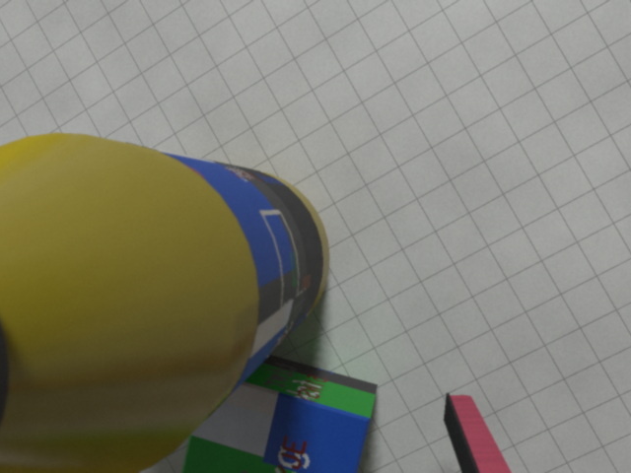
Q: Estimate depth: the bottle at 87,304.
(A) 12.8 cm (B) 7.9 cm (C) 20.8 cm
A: (B) 7.9 cm
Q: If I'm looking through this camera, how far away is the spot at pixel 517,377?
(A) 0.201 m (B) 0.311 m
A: (A) 0.201 m
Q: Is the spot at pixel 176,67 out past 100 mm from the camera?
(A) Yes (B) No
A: (A) Yes
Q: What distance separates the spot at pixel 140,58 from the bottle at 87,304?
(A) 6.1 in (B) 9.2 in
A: (A) 6.1 in
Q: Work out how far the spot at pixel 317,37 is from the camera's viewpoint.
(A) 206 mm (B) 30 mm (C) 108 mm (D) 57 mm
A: (A) 206 mm
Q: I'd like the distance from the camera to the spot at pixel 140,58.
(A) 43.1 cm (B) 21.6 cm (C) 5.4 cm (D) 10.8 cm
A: (B) 21.6 cm
